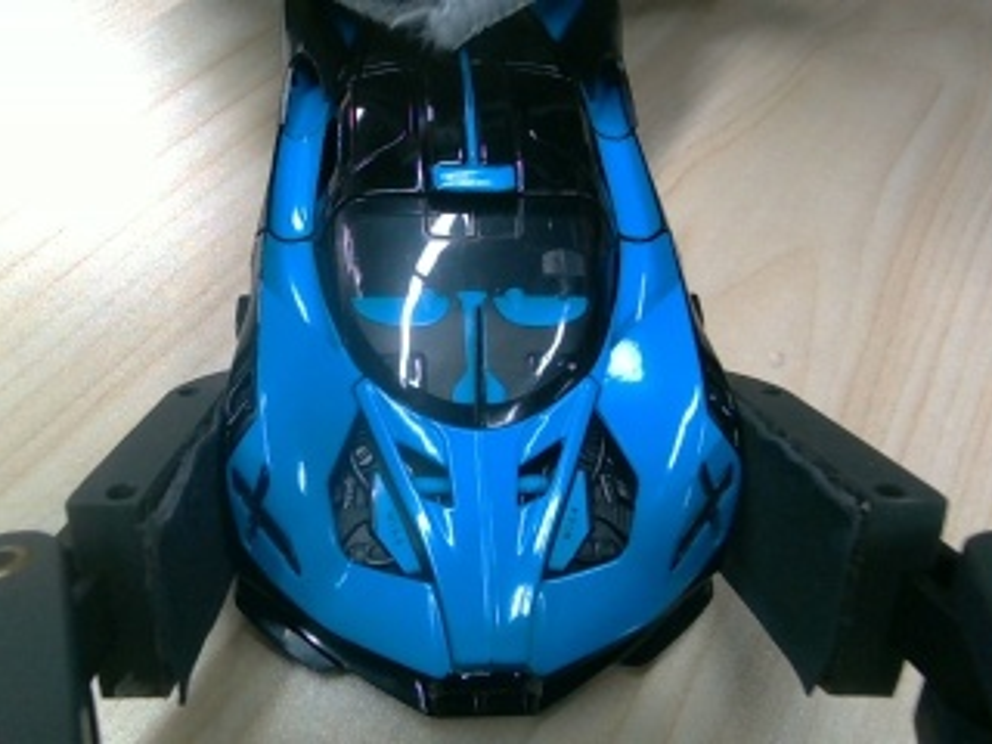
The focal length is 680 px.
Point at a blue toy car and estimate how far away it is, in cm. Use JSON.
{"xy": [482, 447], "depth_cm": 7.6}
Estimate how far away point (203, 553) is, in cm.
7.4
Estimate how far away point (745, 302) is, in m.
0.127
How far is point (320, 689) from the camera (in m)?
0.093
